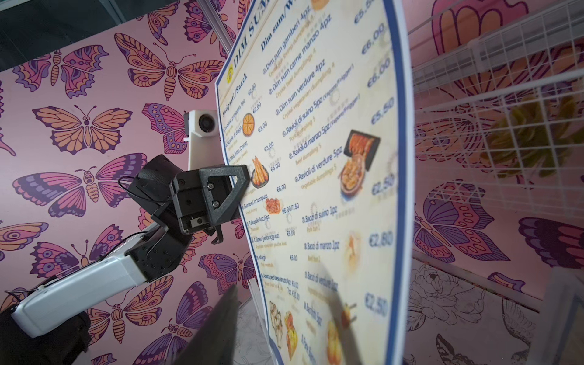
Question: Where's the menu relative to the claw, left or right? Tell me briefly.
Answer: For alignment with the menu, the direction of travel is right.

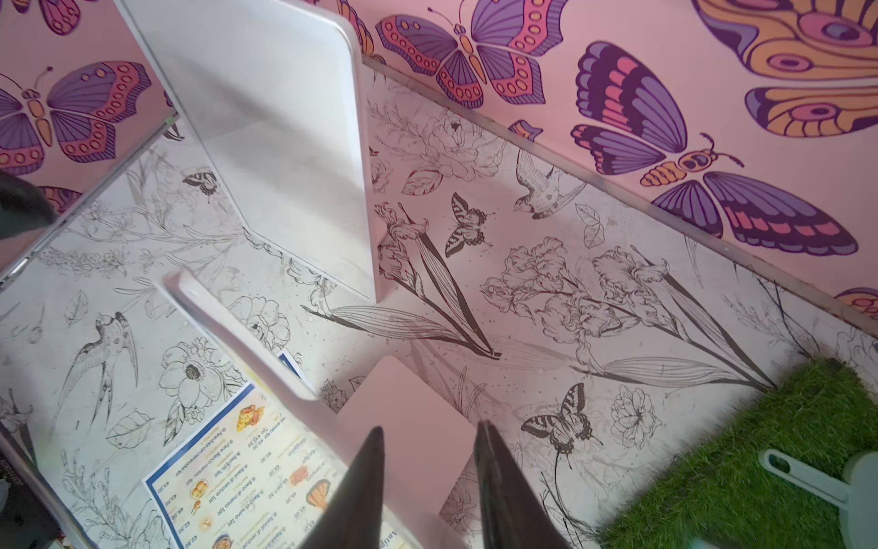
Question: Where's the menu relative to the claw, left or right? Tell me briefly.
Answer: For alignment with the menu, the direction of travel is left.

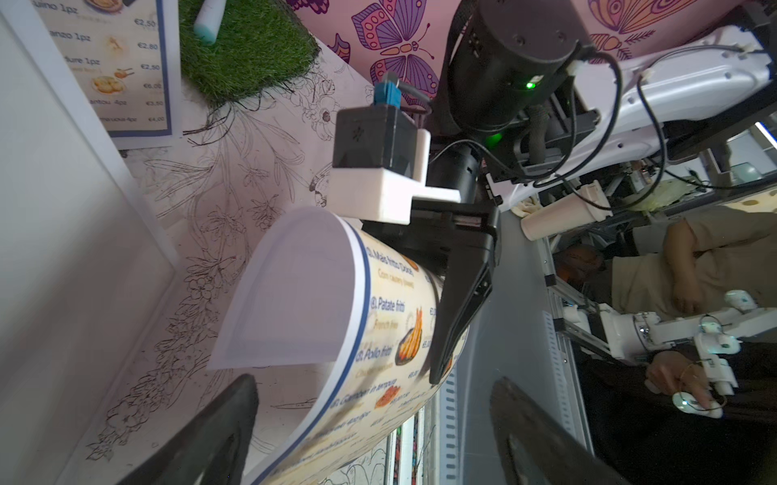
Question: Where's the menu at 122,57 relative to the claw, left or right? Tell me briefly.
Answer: For alignment with the menu at 122,57, the direction of travel is left.

